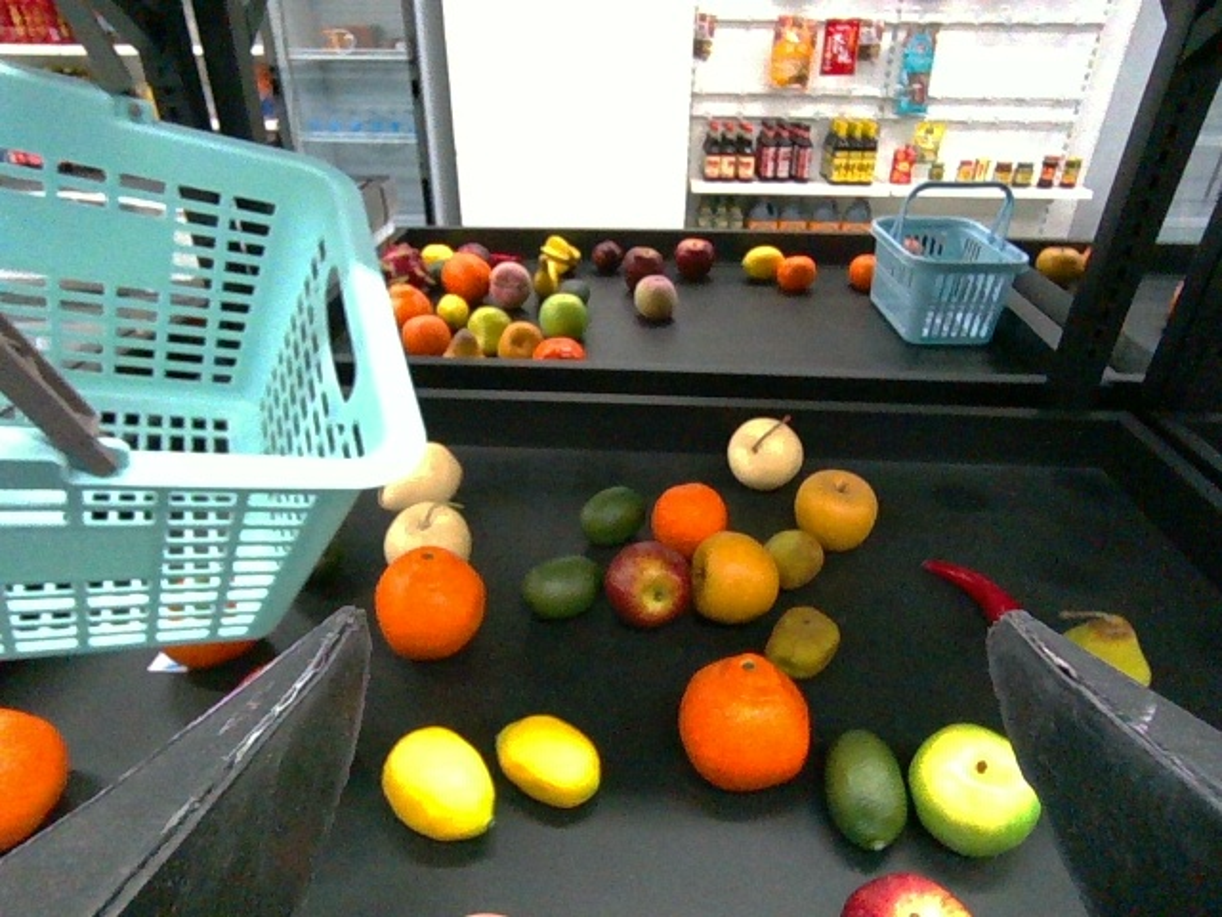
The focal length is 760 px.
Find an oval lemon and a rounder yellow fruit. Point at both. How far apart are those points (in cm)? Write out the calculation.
Oval lemon: pixel (548, 757), depth ≈ 54.3 cm
Rounder yellow fruit: pixel (438, 780), depth ≈ 51.5 cm
Gap in the image plane ≈ 7.3 cm
Depth gap = 54.3 - 51.5 = 2.8 cm
Total distance = √(gap in the image plane² + depth gap²) = √(7.3² + 2.8²) = 7.8 cm
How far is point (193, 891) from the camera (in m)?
0.066
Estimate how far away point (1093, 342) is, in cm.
91.9
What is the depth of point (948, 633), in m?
0.695
